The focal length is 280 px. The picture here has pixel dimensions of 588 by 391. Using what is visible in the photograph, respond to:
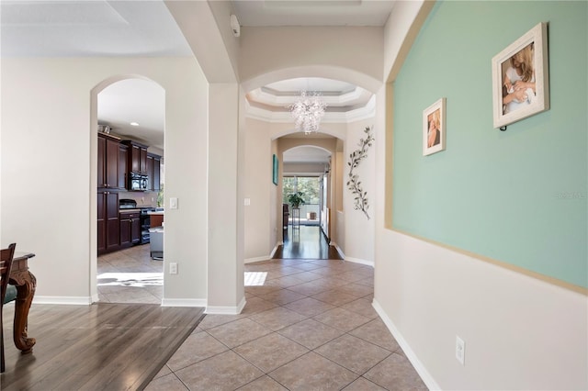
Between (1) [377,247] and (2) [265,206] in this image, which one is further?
(2) [265,206]

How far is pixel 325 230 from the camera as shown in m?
9.31

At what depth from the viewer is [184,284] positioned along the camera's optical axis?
9.93ft

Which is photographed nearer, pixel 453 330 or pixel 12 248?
pixel 453 330

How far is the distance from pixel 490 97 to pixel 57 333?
353 centimetres

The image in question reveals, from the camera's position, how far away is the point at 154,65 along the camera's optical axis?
3094 millimetres

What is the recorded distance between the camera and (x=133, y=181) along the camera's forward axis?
690 centimetres

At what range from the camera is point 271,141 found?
5.63 metres

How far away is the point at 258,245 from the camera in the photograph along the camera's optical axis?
5.22 m

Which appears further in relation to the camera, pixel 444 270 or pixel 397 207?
pixel 397 207

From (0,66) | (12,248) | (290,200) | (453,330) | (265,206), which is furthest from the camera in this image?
(290,200)

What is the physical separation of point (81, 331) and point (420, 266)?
2833 millimetres

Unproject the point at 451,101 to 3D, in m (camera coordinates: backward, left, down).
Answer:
(-1.65, -0.94, -0.56)

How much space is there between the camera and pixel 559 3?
0.96 metres

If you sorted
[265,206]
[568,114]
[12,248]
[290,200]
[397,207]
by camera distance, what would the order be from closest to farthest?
[568,114] < [12,248] < [397,207] < [265,206] < [290,200]

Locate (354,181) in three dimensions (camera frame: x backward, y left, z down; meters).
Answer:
(-5.21, -1.13, -0.27)

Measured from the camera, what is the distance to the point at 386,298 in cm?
261

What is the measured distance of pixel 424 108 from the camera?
204 centimetres

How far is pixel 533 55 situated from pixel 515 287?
34.6 inches

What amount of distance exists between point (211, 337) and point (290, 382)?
2.92 feet

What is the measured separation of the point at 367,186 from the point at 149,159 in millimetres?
6252

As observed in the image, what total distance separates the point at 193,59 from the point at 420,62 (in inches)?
92.1

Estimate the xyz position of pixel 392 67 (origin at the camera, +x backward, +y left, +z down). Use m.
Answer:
(-2.54, -0.91, -1.18)
